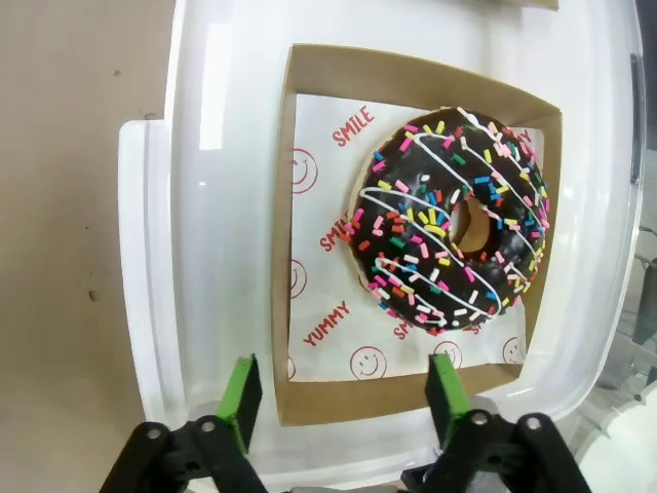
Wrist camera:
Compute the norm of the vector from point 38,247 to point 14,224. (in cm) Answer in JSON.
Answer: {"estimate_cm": 1.7}
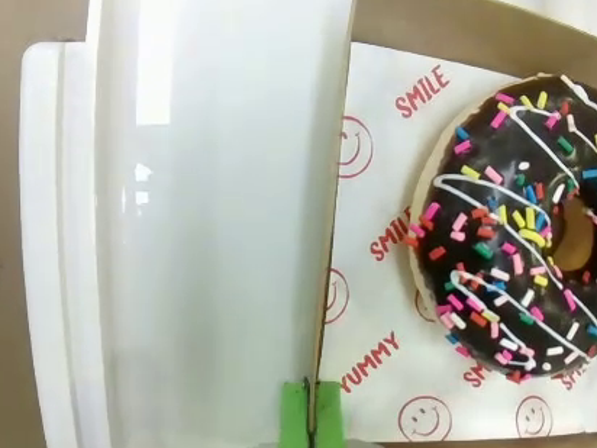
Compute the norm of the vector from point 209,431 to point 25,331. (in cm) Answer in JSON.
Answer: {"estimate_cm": 6.7}
